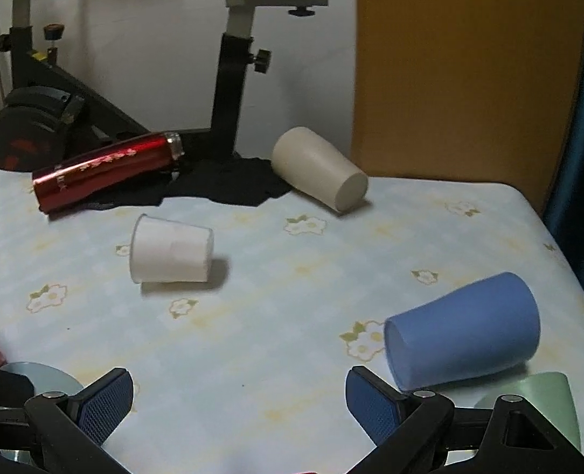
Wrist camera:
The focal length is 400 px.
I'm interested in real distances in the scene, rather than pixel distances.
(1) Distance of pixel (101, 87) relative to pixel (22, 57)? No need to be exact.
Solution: 37 cm
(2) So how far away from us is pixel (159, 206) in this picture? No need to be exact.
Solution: 48 cm
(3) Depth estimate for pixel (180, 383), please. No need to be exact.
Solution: 28 cm
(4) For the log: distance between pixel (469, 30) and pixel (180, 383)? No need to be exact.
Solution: 52 cm
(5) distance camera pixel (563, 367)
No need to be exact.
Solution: 28 cm
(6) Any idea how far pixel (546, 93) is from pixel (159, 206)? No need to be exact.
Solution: 55 cm
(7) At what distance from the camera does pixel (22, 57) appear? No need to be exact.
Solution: 82 cm
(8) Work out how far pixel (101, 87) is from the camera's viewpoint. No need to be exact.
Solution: 119 cm
